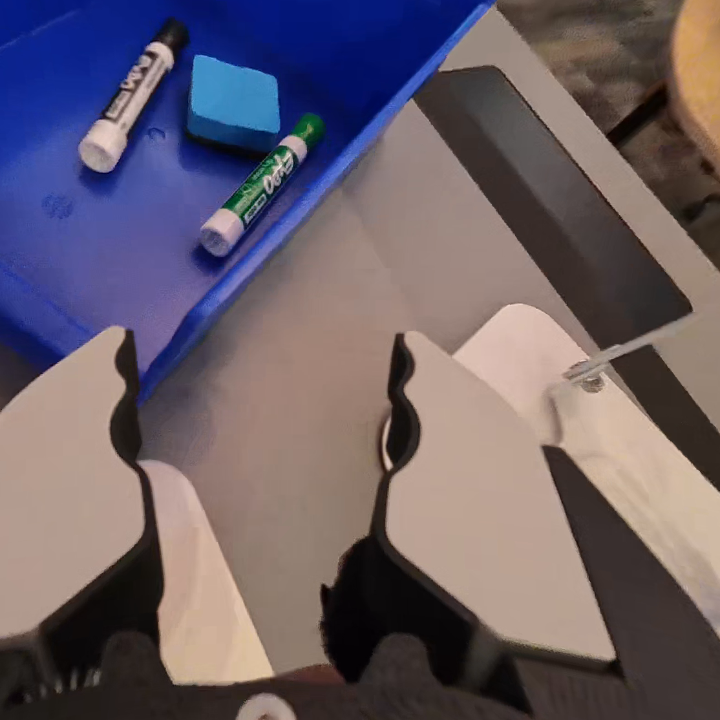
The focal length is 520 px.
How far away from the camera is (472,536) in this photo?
0.256 feet

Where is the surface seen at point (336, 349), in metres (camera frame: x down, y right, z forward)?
(-0.005, -0.016, 0.273)

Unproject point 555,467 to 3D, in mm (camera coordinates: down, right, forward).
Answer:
(18, 31, 94)

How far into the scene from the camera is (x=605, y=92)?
2.378 m

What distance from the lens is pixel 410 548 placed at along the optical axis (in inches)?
2.91

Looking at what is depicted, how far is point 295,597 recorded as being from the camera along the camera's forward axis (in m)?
0.210

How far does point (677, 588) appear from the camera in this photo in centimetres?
7.6

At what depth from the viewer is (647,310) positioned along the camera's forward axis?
412 mm

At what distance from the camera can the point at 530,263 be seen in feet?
1.239

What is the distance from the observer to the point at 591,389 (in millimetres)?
312

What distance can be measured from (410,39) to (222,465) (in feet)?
0.885

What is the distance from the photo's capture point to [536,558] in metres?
0.076

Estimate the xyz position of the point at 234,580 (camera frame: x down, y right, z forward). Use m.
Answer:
(0.089, -0.052, 0.201)
